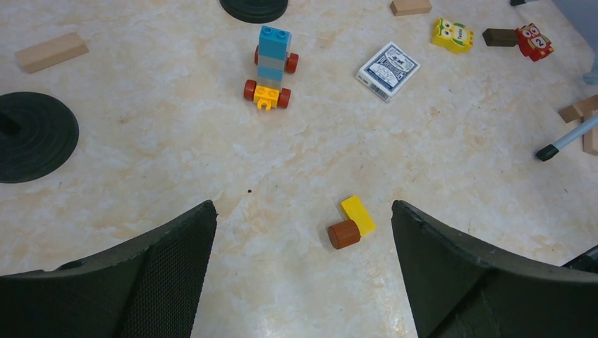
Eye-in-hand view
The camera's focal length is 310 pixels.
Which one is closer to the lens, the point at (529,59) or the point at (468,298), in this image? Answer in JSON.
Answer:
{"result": "point at (468,298)"}
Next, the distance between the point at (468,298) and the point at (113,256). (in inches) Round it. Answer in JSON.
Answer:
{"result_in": 4}
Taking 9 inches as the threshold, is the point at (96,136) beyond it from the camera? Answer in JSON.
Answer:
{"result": true}
